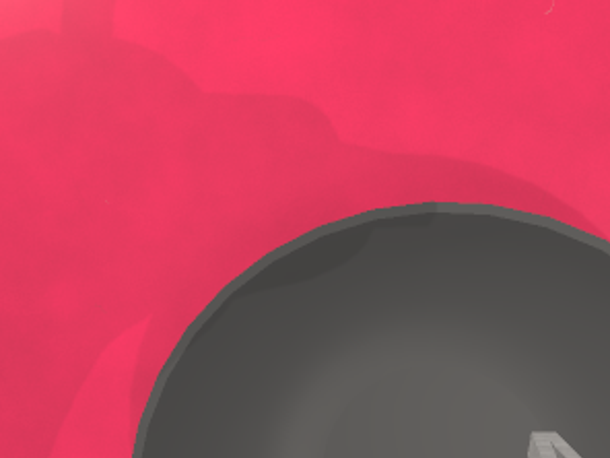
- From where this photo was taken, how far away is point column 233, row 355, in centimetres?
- The depth is 23.1 cm.
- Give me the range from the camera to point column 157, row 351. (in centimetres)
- Roughly 26.1 cm.
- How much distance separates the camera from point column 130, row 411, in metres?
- I'd say 0.263 m.
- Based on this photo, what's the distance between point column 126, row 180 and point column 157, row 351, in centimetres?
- The distance is about 6.2 cm.
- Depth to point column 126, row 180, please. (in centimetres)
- About 26.1 cm from the camera.
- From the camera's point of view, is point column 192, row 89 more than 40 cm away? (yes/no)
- no
